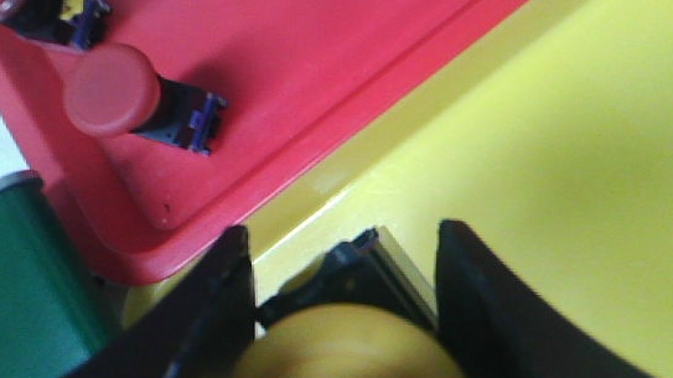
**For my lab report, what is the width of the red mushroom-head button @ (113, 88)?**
37 mm.

